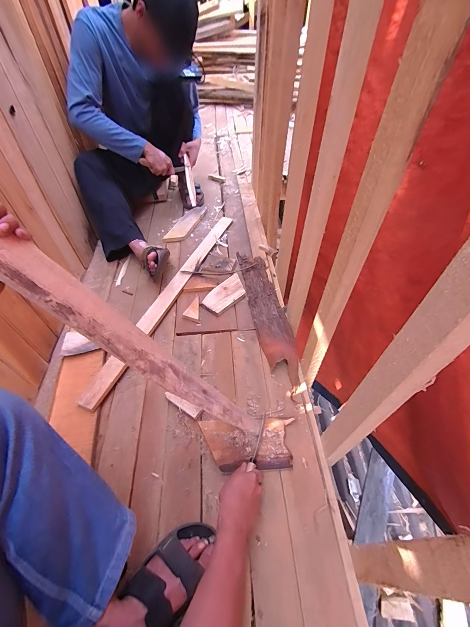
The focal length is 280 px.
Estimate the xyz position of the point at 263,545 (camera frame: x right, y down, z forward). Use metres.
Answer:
(0.054, 0.453, 0.515)

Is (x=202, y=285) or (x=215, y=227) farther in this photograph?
(x=215, y=227)

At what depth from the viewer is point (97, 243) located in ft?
3.768

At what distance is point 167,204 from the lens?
4.574 feet

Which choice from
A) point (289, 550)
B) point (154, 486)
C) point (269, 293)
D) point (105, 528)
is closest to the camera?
point (105, 528)

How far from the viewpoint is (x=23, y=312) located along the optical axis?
2.387 ft

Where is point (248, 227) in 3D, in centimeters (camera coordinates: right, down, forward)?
(5.5, -38.0, 125.8)

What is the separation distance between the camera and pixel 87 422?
654 mm

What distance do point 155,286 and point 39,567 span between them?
802 millimetres

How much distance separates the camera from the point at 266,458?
612mm

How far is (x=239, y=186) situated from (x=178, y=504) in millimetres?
1417

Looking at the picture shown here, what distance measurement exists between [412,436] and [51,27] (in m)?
1.889

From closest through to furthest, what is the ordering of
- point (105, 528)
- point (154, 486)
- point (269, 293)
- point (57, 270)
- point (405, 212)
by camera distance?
point (57, 270), point (105, 528), point (154, 486), point (405, 212), point (269, 293)

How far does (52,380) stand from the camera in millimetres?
747

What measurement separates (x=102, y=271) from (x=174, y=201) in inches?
23.03

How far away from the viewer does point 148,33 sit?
0.985 meters

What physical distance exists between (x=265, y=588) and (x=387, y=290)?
78.4 centimetres

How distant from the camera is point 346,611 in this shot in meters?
0.459

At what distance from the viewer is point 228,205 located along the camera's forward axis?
136.3cm

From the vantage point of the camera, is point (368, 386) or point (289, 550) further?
point (289, 550)

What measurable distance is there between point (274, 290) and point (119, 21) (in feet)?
3.375

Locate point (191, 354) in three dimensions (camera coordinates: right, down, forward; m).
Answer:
(-0.132, 0.123, 0.804)
